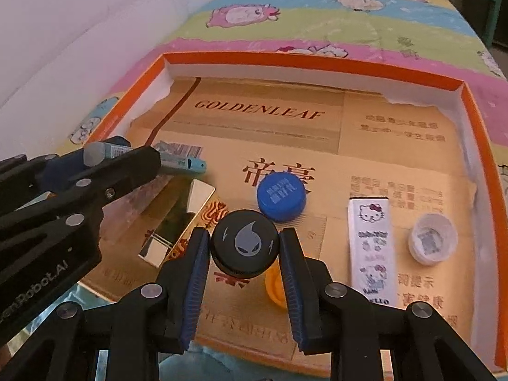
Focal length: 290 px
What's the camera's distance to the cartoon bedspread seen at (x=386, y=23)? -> Measured from the camera, the cartoon bedspread is 13.6 in away.
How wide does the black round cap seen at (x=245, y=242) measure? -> The black round cap seen at (x=245, y=242) measures 1.1 in across.
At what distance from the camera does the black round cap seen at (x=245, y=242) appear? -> The black round cap seen at (x=245, y=242) has a depth from the camera of 4.5 in.
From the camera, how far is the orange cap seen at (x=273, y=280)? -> In this image, the depth of the orange cap seen at (x=273, y=280) is roughly 5.6 in.
